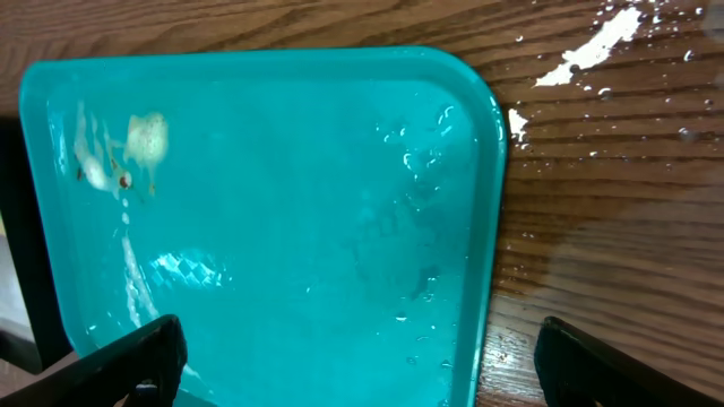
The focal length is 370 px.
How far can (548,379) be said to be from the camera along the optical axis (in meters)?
0.089

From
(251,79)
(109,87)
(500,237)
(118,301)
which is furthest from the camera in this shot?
(118,301)

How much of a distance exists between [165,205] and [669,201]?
318 millimetres

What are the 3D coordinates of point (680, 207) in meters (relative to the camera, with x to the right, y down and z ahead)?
(0.135, 0.002, 0.153)

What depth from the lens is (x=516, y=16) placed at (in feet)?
0.541

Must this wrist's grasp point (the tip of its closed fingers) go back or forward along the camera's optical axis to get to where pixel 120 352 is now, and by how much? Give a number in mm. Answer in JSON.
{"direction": "back", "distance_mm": 24}

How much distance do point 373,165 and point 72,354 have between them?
442mm

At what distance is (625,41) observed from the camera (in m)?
0.150

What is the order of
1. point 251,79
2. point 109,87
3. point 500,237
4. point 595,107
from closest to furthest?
point 595,107, point 500,237, point 251,79, point 109,87

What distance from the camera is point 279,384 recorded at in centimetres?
27.8

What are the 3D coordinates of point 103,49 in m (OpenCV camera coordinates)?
(-0.207, -0.124, 0.295)

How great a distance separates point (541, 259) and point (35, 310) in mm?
460

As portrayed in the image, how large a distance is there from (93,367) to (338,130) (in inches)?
6.62

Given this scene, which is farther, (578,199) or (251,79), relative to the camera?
(251,79)

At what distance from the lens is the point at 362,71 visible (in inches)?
7.77

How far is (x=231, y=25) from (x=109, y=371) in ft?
0.737

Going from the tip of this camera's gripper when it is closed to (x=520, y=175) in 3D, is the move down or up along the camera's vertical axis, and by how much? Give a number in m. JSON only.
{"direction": "up", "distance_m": 0.048}

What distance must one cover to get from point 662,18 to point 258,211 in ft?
0.758

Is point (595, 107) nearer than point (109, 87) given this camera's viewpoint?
Yes

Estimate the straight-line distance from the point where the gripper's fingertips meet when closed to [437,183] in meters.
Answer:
0.117

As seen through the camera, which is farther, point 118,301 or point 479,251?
point 118,301

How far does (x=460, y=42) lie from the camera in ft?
0.581

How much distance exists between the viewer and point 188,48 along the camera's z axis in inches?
10.02

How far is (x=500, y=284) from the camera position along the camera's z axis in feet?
0.631

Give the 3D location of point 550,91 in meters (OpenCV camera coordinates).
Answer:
(0.087, -0.050, 0.165)

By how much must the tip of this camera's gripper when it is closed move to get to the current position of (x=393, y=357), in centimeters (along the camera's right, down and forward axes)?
(2.2, 6.2, 13.2)

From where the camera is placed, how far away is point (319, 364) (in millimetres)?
255
